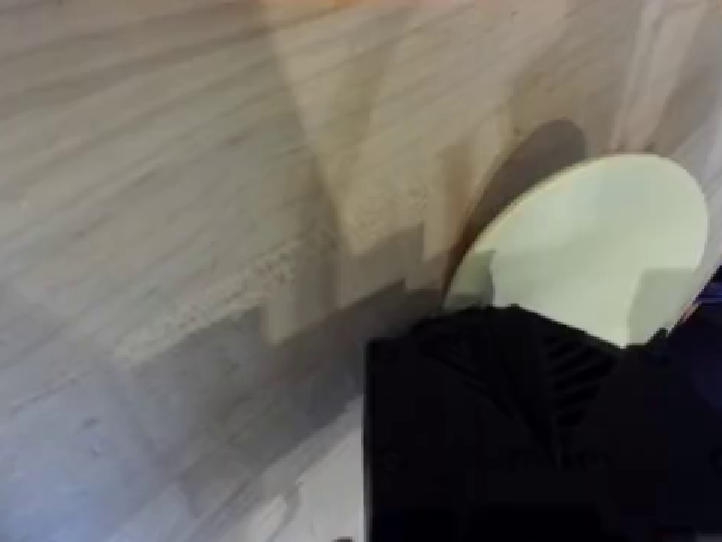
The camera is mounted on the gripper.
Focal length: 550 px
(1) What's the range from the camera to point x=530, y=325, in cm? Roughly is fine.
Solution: 18 centimeters
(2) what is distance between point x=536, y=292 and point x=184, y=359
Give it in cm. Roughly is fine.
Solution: 13 centimeters
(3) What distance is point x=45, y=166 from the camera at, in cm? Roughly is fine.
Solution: 8 centimeters
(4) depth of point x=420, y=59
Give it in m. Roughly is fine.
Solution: 0.14 meters
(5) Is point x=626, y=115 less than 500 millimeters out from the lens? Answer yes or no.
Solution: Yes
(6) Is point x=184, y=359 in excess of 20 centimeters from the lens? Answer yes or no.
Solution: No
